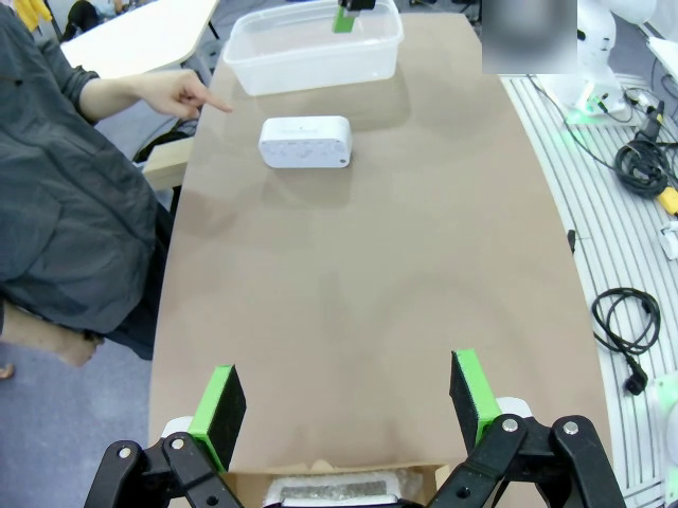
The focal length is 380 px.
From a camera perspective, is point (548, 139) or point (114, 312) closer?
point (114, 312)

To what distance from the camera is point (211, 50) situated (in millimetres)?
1666

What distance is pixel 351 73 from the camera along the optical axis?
0.650m

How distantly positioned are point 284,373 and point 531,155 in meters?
0.503

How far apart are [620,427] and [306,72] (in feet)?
2.698

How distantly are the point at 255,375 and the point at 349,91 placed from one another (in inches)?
20.43

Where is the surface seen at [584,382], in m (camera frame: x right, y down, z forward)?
(0.304, 0.154, 0.401)

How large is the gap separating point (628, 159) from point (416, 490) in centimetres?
81.3

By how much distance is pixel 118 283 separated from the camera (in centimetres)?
57.6

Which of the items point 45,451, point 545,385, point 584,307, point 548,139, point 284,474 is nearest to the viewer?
point 284,474

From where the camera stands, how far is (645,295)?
54.8 cm

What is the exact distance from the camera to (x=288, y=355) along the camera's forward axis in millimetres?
468

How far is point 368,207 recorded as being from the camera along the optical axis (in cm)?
55.1

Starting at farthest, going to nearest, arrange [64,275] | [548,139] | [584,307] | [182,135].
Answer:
[182,135] → [548,139] → [64,275] → [584,307]

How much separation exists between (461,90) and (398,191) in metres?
0.269

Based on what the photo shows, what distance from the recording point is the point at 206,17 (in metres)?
0.939

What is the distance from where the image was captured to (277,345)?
1.557 ft

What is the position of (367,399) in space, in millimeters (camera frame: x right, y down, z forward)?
(29, 164, 432)

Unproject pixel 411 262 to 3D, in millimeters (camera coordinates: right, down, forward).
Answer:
(91, 4, 505)

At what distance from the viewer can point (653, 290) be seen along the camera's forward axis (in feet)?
1.852

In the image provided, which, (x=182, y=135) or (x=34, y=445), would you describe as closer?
(x=34, y=445)

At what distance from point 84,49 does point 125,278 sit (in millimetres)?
1112

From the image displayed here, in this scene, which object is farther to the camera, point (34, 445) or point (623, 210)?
point (34, 445)
